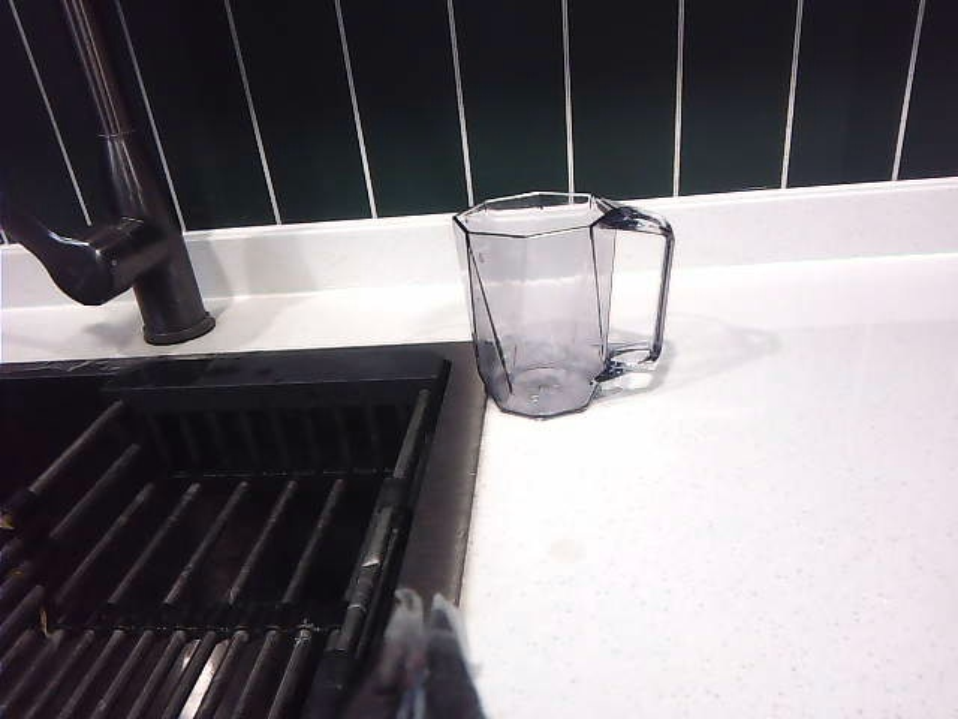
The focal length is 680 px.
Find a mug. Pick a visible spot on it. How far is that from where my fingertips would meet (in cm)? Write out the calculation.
Where the fingertips would meet: at (423, 622), depth ≈ 9.6 cm
Mug: at (554, 300), depth ≈ 32.2 cm
Forward = object depth − fingertip depth = 32.2 − 9.6 = 22.6 cm
Right of the fingertips ≈ 4.1 cm
Down from the fingertips ≈ -6.4 cm
Distance = √(forward² + right² + down²) = √(22.6² + 4.1² + (-6.4)²) = 23.8 cm
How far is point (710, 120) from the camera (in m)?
0.482
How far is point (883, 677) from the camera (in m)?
0.205
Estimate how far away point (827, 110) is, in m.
0.474
